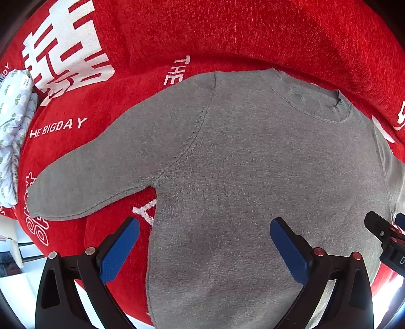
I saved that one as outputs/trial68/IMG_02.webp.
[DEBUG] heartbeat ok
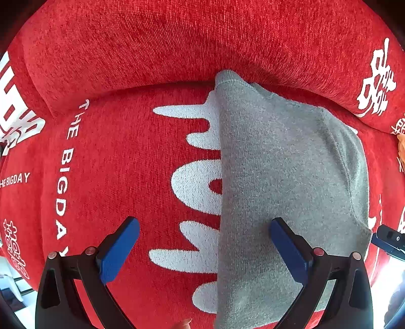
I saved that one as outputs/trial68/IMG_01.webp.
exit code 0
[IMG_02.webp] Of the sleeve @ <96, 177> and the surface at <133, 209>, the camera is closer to the surface at <133, 209>.
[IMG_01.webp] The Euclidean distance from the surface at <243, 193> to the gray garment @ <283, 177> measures 4.2cm.
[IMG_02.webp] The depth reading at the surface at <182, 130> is 18.1cm.
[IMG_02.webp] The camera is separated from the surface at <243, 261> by 13.8cm.
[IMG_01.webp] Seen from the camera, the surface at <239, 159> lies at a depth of 13.1cm.
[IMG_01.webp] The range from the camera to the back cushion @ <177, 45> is 13.0cm.
